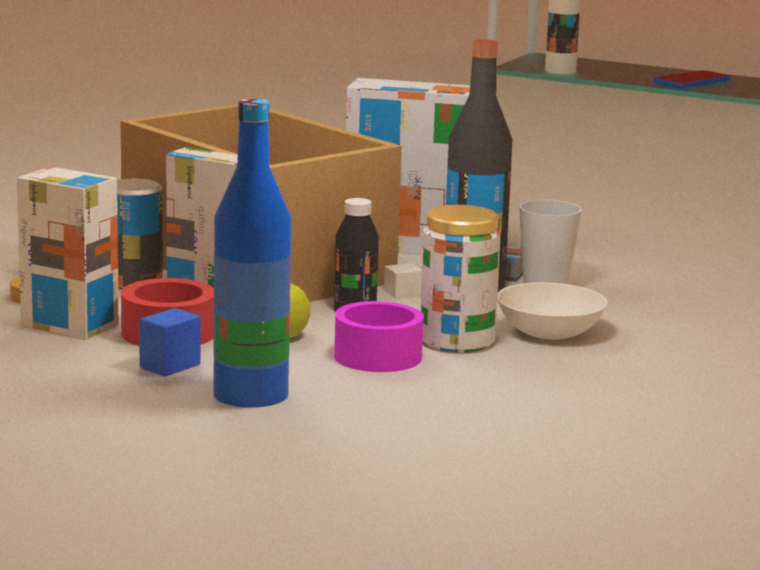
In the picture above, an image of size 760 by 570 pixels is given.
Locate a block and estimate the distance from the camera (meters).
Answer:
(403, 280), 2.185 meters

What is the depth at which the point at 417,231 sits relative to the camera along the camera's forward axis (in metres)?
2.357

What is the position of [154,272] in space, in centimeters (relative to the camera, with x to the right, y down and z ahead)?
(-26.8, -1.5, 218.8)

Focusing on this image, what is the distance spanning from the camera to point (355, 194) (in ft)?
7.122

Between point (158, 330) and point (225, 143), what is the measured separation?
0.542 metres

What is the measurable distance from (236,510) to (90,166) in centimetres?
126.2

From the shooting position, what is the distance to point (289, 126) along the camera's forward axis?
2.338 metres

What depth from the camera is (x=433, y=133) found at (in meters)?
2.316

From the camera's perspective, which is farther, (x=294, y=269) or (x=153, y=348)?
(x=294, y=269)

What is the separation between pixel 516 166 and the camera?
9.329 ft

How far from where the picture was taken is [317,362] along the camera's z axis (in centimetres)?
196.5

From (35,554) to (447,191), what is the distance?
844 millimetres

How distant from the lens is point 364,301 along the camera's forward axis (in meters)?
2.113

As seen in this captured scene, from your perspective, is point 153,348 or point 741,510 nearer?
point 741,510

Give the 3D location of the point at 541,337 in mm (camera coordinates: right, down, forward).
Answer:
(180, 58, 2052)

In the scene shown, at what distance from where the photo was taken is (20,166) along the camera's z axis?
2.749 metres

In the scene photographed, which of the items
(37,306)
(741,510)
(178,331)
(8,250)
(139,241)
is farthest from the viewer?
(8,250)

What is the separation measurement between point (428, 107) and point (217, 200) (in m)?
0.361
